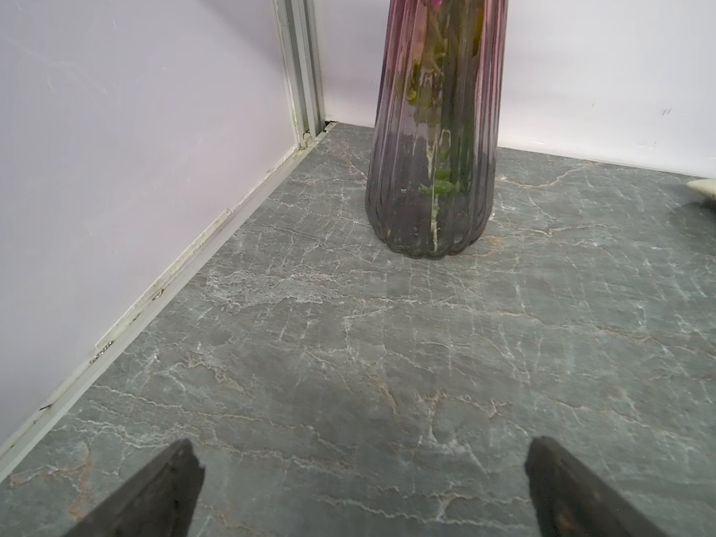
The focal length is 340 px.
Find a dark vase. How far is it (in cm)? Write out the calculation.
Location: (436, 120)
Edges: (377, 107), (497, 116)
Apparent size = √((497 − 377)² + (116 − 107)²) = 120 px
Actual size ≈ 8.2 cm
Distance = focal length × actual size / apparent size = 340 × 8.2 / 120 = 23.2 cm
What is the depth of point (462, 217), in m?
0.261
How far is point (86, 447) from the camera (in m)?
0.190
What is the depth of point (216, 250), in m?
0.295
